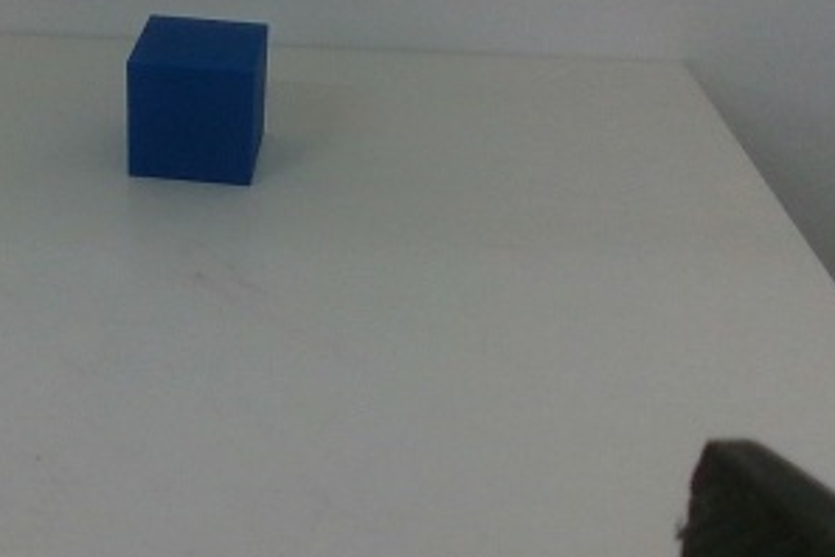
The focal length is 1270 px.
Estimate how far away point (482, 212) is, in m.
0.50
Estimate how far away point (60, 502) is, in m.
0.35
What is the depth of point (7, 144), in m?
0.53
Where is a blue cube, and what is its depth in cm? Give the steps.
Position in the image: (192, 99)
Endpoints: (189, 182), (200, 19)
Size in pixels = sqrt((200 - 189)^2 + (182 - 19)^2) = 163 px
Actual size: about 6.7 cm
Distance = focal length * actual size / size in pixels = 1270 * 6.7 / 163 = 52.2 cm
